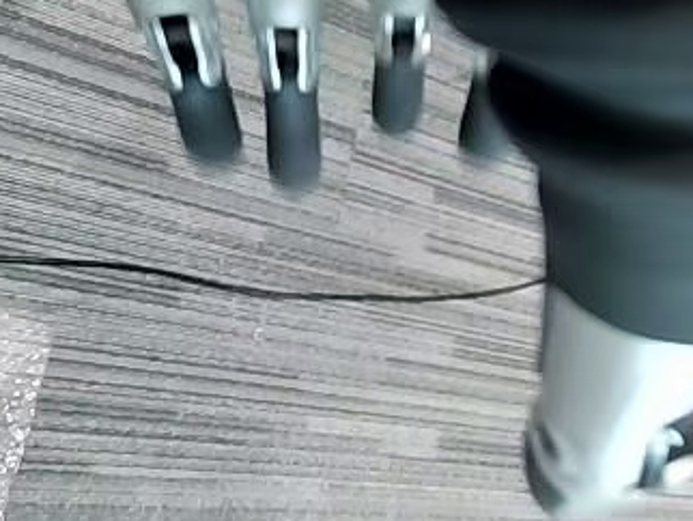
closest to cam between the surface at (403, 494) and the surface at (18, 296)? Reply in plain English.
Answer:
The surface at (18, 296), it seems.
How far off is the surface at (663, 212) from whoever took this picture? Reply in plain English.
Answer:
Its depth is about 10.5 cm.
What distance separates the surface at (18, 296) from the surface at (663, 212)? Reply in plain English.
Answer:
Roughly 56.9 cm.
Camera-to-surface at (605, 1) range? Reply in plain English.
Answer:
Roughly 8.2 cm.
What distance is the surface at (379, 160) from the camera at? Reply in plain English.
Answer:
72.4 cm.
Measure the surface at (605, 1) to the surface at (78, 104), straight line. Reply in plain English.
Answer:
About 57.9 cm apart.
